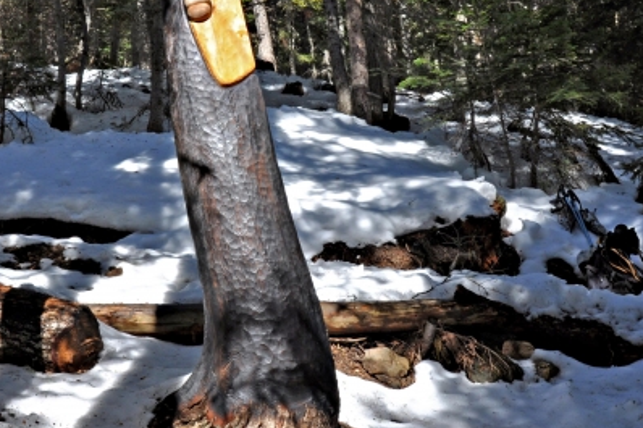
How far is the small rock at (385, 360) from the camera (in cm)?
529.7
